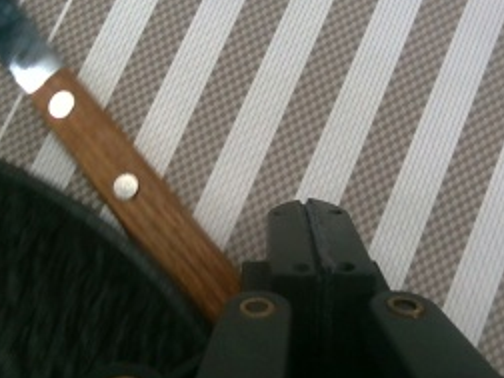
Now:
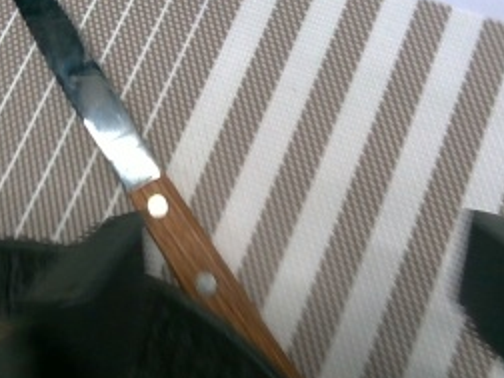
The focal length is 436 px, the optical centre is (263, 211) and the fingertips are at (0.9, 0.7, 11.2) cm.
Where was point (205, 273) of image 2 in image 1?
[124, 174]
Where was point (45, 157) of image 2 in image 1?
out of view
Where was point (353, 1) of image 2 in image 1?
out of view
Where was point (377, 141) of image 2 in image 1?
[327, 43]
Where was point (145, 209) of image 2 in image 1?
[46, 108]
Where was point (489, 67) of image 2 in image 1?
out of view
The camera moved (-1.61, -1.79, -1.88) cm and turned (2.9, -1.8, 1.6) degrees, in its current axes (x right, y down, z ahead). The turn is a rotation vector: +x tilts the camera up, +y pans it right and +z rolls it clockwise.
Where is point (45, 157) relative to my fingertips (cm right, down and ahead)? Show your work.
Same point in image 1: out of view, so can't triangulate
Depth by eye ≈ 14.4 cm
Right of the camera = (x − centre x) × depth / focal length = (45 − 263) × 14.4 / 436 = -7.2 cm
Down from the camera = (y − centre y) × depth / focal length = (157 − 211) × 14.4 / 436 = -1.8 cm
From the fingertips = (right, down, depth) − fingertips = (-7.2, -1.8, 14.4) − (0.9, 0.7, 11.2) = (-8.1, -2.5, 3.2) cm
Between the fingers? no
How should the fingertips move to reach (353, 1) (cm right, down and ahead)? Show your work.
Same point in image 1: out of view, so can't triangulate
Depth by eye ≈ 14.8 cm
Right of the camera = (x − centre x) × depth / focal length = (353 − 263) × 14.8 / 436 = 3.1 cm
Down from the camera = (y − centre y) × depth / focal length = (1 − 211) × 14.8 / 436 = -7.1 cm
From the fingertips = (right, down, depth) − fingertips = (3.1, -7.1, 14.8) − (0.9, 0.7, 11.2) = (2.2, -7.8, 3.6) cm
Between the fingers? no
